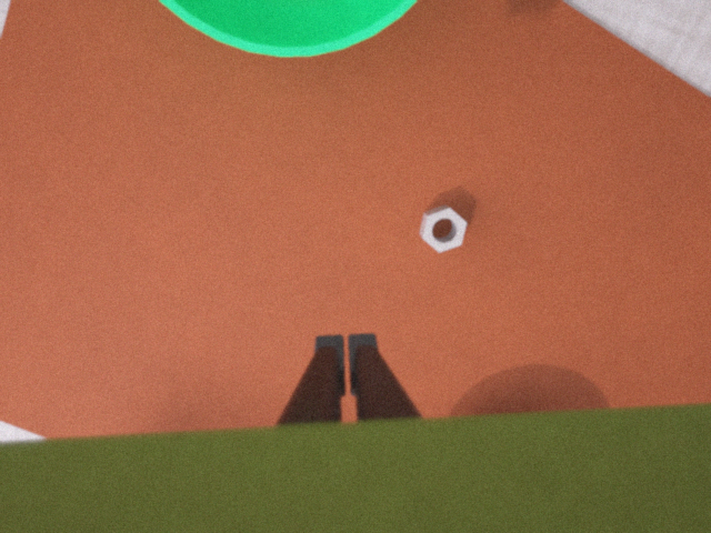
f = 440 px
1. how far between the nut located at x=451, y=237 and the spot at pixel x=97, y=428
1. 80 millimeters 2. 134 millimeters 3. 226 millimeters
3
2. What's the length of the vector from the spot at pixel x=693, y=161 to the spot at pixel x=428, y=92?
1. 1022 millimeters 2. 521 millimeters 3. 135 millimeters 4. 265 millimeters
3
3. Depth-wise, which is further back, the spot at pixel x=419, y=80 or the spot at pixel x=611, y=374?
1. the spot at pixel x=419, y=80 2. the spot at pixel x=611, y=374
2
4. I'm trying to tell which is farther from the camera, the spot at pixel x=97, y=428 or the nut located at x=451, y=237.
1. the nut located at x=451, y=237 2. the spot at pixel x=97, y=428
2
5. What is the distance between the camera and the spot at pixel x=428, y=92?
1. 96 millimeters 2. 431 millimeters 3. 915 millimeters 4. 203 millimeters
4
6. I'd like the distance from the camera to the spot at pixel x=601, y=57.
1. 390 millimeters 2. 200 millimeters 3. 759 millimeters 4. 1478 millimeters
2
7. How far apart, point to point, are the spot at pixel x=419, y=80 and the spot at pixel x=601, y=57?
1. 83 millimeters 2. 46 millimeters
1
